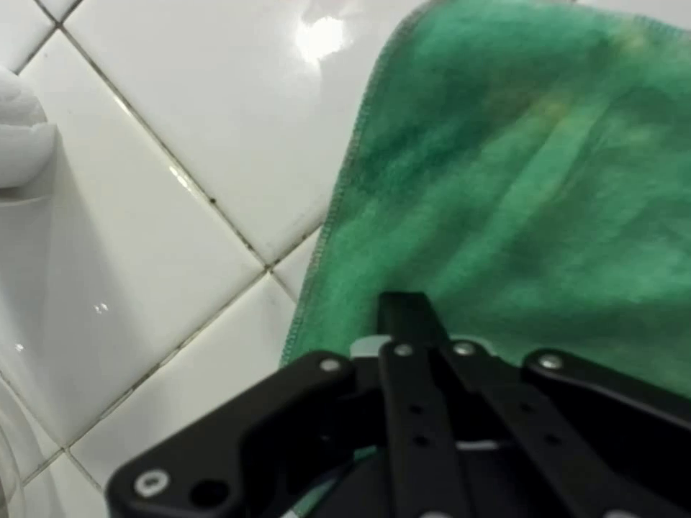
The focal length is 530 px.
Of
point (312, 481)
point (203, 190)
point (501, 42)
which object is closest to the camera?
point (312, 481)

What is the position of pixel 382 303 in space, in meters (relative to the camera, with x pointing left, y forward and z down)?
(-0.011, 0.161, 0.013)

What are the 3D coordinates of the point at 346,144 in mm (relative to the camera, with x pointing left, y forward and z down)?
(0, 176, -38)

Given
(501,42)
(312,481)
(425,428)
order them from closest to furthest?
(425,428) < (312,481) < (501,42)

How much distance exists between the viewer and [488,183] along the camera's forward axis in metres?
0.164

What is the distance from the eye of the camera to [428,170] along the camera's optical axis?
16.5 centimetres

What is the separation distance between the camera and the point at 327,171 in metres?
0.178

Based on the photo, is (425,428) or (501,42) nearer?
(425,428)

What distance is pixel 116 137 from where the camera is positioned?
0.608 ft

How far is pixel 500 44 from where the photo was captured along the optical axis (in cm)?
15.3

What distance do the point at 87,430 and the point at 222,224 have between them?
0.332 feet

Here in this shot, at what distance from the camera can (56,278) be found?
19.6 cm

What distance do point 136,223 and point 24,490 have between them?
0.400ft

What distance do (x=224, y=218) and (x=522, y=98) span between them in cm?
10.3

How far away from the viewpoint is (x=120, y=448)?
0.663 ft

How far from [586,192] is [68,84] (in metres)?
0.178

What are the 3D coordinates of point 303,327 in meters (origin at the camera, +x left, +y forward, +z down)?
(0.014, 0.177, 0.023)

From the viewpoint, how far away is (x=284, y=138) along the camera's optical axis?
0.178 meters

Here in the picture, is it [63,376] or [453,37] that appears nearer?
[453,37]

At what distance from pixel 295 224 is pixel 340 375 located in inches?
3.04

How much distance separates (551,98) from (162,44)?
0.128m

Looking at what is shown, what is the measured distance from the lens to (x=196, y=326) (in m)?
0.191

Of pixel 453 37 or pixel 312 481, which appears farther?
pixel 453 37
